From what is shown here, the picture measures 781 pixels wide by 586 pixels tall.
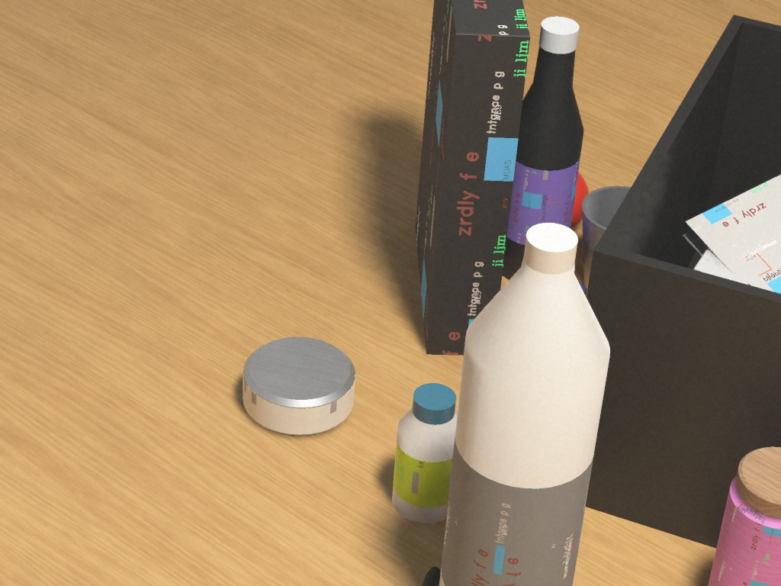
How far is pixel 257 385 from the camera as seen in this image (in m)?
1.403

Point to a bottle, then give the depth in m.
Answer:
(546, 142), 1.507 m

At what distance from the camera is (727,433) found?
4.208ft

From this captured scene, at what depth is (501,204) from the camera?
1.420 meters

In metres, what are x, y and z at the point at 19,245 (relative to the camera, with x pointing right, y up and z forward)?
(-0.314, 0.040, 1.591)

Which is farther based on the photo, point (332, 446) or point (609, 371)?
point (332, 446)

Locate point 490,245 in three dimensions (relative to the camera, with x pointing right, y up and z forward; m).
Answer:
(0.077, 0.037, 1.442)

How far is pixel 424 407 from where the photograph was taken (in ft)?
4.253

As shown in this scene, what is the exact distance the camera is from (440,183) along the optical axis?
141.9cm

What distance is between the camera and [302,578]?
1292mm

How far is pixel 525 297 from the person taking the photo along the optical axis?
1.099 metres

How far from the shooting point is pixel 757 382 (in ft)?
4.103

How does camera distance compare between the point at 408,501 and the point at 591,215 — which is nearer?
the point at 408,501

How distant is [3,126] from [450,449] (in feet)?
2.126

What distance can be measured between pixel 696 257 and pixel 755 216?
0.701 ft

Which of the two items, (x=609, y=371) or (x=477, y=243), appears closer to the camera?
(x=609, y=371)

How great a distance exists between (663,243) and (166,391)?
0.401 metres

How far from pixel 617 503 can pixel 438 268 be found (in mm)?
234
